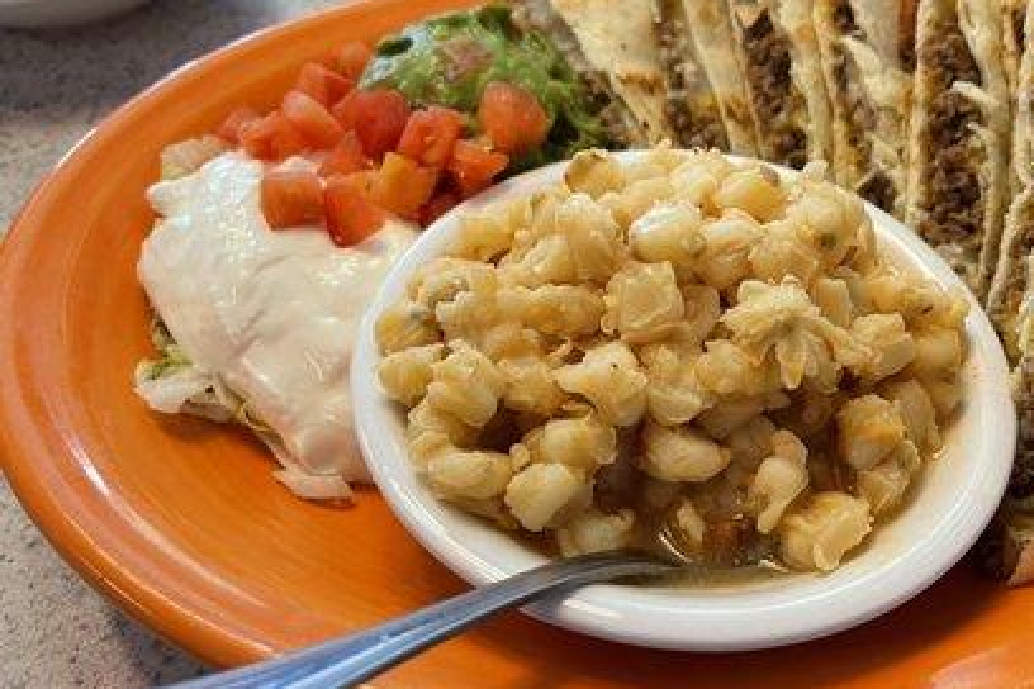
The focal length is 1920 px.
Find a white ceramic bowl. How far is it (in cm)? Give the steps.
Pixel: (759, 596)
Edges: (368, 464), (992, 515)
Span in the image = √((992 − 368)² + (515 − 464)²) = 626 px
Physical span ≈ 11.5 cm
Distance from the camera = focal length × physical span / span in the image = 1920 × 11.5 / 626 = 35.3 cm
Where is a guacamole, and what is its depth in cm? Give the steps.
Pixel: (482, 62)
Edges: (383, 39), (599, 115)
Span in the image = √((599 − 383)² + (115 − 39)²) = 229 px
Physical span ≈ 5.6 cm
Distance from the camera = focal length × physical span / span in the image = 1920 × 5.6 / 229 = 47.0 cm
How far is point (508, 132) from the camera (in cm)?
45.0
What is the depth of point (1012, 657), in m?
0.354
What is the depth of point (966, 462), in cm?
37.4
